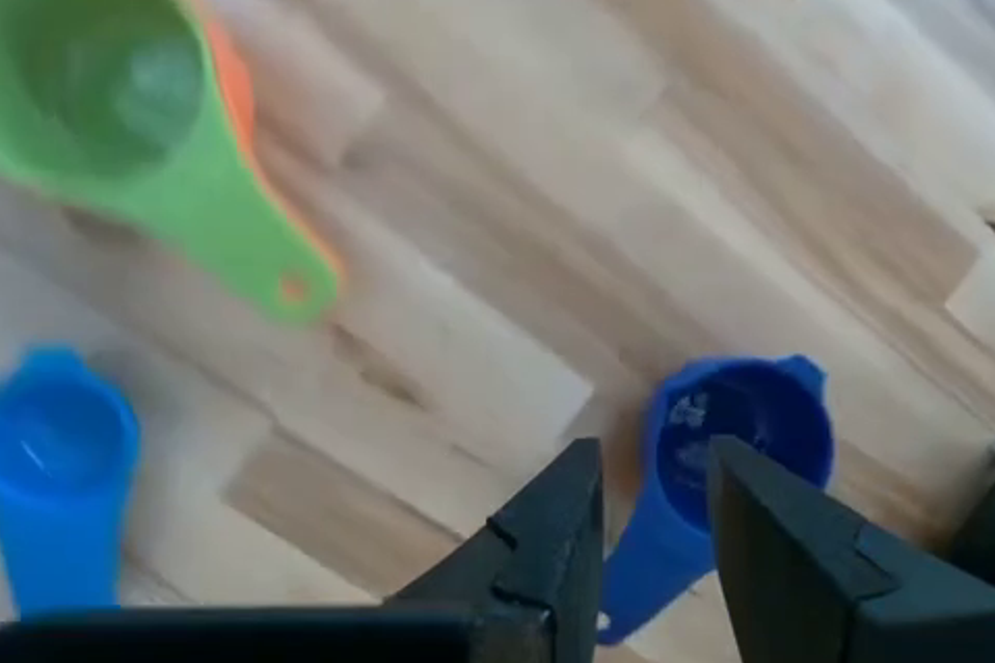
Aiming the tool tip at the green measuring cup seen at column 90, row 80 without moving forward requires 198 mm left and 62 mm up.
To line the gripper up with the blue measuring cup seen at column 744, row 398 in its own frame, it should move 49 mm right and 60 mm down.
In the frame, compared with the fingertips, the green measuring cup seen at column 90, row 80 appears higher.
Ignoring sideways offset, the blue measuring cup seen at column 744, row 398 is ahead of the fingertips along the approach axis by 155 mm.
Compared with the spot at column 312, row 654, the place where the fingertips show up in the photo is higher.
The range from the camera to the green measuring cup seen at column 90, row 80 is 245 mm.
